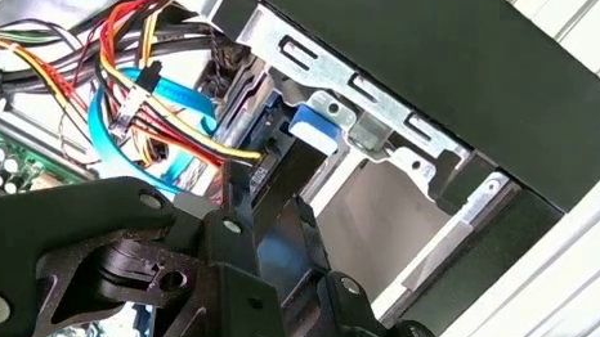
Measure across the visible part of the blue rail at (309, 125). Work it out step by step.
Actual span ≈ 1.9 cm
Opposite edges: (293, 116), (341, 144)
Span in the image = sqrt((341 - 293)^2 + (144 - 116)^2) = 56 px
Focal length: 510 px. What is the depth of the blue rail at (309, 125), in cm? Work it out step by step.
Depth = focal length * actual span / span in the image = 510 * 1.9 / 56 = 17.3 cm
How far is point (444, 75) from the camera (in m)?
0.148
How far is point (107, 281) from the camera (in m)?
0.112
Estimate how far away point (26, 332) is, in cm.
6.9
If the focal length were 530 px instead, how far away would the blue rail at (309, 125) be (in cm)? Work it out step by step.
Depth = focal length * actual span / span in the image = 530 * 1.9 / 56 = 18.0 cm
